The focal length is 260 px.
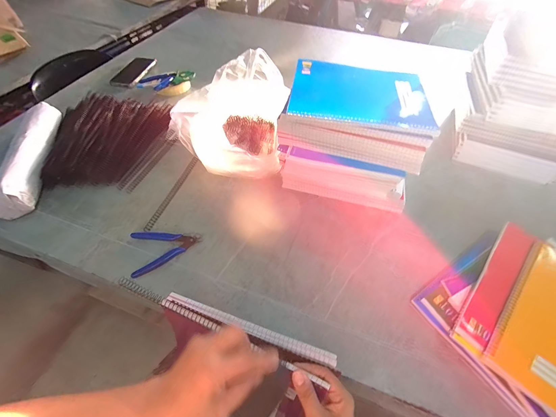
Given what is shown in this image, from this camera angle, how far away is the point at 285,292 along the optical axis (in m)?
0.433

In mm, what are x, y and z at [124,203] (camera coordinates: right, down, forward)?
(-314, -9, 534)

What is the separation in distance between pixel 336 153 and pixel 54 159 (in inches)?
22.46

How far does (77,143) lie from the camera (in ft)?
1.849

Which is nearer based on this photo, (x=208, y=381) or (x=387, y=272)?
(x=208, y=381)

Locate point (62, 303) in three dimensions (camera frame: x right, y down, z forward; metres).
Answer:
(-1.102, 0.487, 1.336)

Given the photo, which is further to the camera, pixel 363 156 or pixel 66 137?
pixel 66 137

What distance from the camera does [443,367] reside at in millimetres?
370

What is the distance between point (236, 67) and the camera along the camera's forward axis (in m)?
0.658

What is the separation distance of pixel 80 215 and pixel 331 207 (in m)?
0.505

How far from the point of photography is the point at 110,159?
1.888 ft

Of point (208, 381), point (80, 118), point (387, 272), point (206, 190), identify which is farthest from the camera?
point (80, 118)

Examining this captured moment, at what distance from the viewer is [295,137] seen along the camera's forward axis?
463mm

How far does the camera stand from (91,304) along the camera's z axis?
4.294ft

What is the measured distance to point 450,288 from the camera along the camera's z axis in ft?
1.384

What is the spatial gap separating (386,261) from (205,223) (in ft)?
1.137

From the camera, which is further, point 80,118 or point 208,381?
point 80,118

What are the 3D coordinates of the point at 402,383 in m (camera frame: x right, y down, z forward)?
(0.172, 0.241, 0.359)

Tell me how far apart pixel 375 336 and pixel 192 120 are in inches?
21.21

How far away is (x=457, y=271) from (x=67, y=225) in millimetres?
725

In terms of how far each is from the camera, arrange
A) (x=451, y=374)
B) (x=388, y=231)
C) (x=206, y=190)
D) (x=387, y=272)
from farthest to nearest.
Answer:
1. (x=206, y=190)
2. (x=388, y=231)
3. (x=387, y=272)
4. (x=451, y=374)

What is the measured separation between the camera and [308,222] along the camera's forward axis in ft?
1.708

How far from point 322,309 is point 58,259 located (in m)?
0.475
